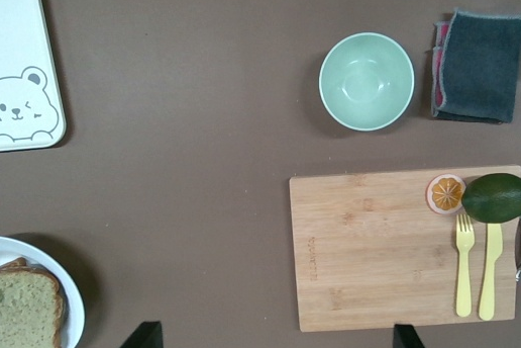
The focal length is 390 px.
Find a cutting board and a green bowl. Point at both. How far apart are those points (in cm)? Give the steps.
Cutting board: at (376, 255), depth ≈ 57.4 cm
Green bowl: at (367, 80), depth ≈ 52.8 cm
Gap across the image ≈ 24.5 cm
Depth gap = 57.4 − 52.8 = 4.6 cm
Distance = √(gap across the image² + depth gap²) = √(24.5² + 4.6²) = 24.9 cm
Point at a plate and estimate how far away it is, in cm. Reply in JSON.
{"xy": [0, 250], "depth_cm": 57.8}
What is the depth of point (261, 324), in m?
0.609
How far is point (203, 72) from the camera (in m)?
0.543
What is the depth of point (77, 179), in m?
0.570
